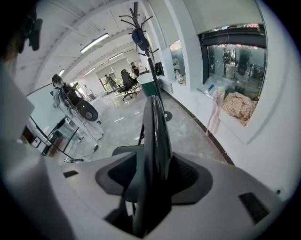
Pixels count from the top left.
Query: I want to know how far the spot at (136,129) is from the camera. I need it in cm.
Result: ~128.9 centimeters
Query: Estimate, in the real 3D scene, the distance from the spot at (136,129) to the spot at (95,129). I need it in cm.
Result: ~94.0 centimeters
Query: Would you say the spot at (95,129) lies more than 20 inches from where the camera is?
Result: yep
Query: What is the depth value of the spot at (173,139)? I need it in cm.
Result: ~92.9 centimeters
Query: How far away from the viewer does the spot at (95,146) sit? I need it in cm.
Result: ~124.3 centimeters
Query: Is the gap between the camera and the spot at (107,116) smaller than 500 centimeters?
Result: yep
